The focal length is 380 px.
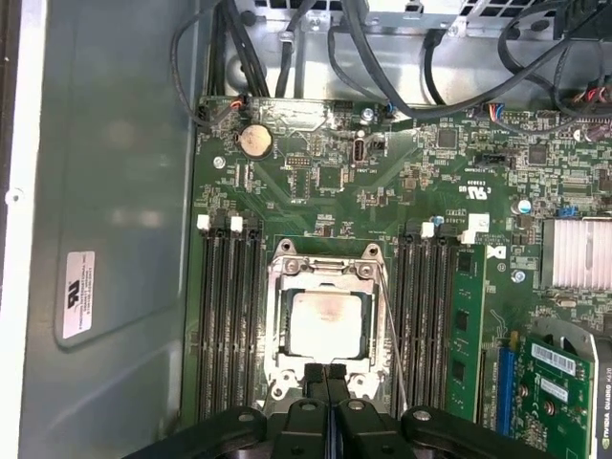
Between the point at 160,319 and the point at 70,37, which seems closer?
the point at 70,37

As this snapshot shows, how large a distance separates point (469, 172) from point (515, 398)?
14.0cm

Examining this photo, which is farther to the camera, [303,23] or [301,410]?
[303,23]

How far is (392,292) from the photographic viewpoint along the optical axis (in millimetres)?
240

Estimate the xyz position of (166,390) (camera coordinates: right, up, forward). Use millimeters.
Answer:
(-85, -97, 234)

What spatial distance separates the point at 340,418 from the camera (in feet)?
0.362

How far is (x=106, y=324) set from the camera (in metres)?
0.156

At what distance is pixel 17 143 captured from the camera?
0.097 m

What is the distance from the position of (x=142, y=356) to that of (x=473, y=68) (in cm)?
27.2

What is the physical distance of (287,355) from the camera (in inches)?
9.29

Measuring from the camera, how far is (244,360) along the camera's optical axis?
0.788 feet

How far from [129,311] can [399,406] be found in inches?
6.71

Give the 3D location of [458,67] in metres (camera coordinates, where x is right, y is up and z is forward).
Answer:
(0.105, 0.113, 0.256)

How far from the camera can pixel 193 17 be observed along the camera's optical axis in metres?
0.219

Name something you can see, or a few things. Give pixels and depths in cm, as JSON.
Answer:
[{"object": "locking lever", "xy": [392, 330], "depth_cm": 23.8}, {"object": "cpu cover", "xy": [326, 271], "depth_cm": 23.7}]

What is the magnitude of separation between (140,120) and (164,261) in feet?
0.259

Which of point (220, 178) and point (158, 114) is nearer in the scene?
point (158, 114)

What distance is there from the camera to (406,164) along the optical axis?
24.3 cm
